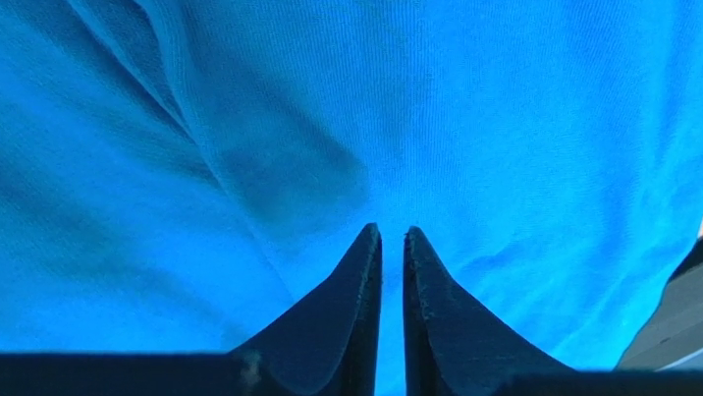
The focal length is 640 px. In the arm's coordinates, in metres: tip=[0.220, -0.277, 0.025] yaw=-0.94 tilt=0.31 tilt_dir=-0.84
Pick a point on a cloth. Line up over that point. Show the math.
Cloth: at (422, 21)
Going straight down, the gripper lands at: (374, 193)
Gap right in the image ≈ 0.011 m
Gap up in the image ≈ 0.049 m
Image right, in the arm's axes = (cos(yaw), sin(yaw)) = (cos(-0.94), sin(-0.94)) = (0.590, -0.808)
Image up, in the arm's axes = (-sin(yaw), cos(yaw)) = (0.808, 0.590)
Move = gap right × image right + gap up × image up = 0.011 × (0.590, -0.808) + 0.049 × (0.808, 0.590) = (0.046, 0.020) m
New position = tip + move = (0.220, -0.277) + (0.046, 0.020) = (0.266, -0.257) m
Length of the move = √(0.046² + 0.020²) = 0.050 m
Lined up already (within 0.02 m)? 0.050 ≥ 0.02, so no
